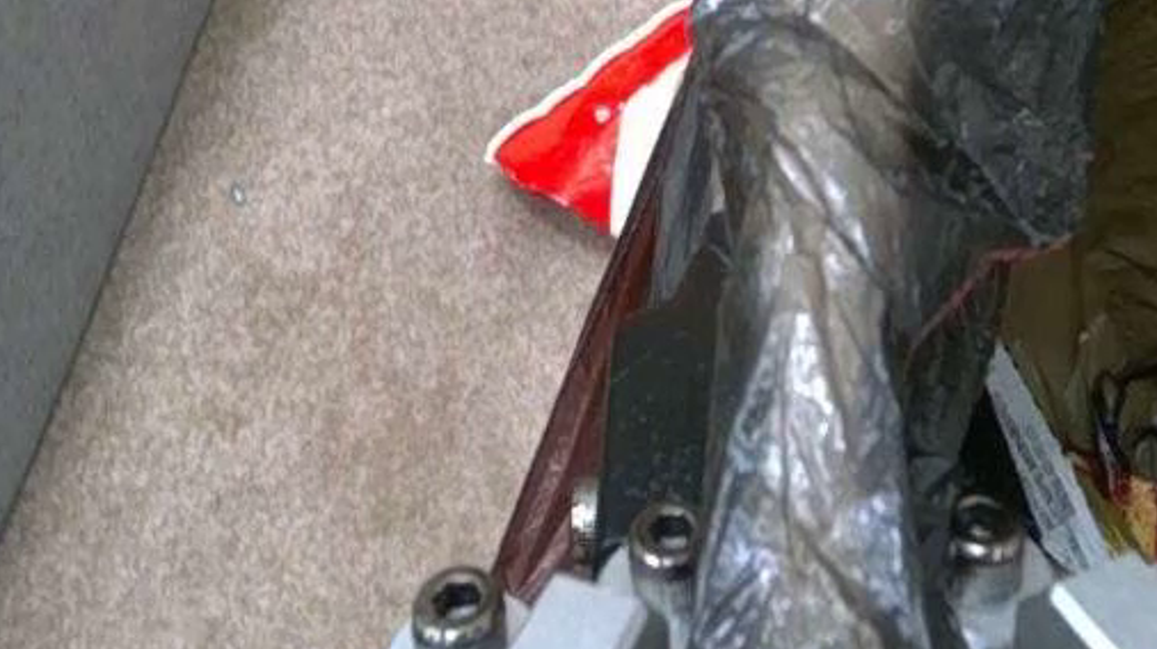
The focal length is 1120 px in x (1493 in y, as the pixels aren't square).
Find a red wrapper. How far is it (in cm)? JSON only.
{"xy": [591, 124], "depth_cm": 64.3}
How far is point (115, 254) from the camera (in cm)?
62.9
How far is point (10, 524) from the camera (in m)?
0.551
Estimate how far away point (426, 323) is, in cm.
59.8
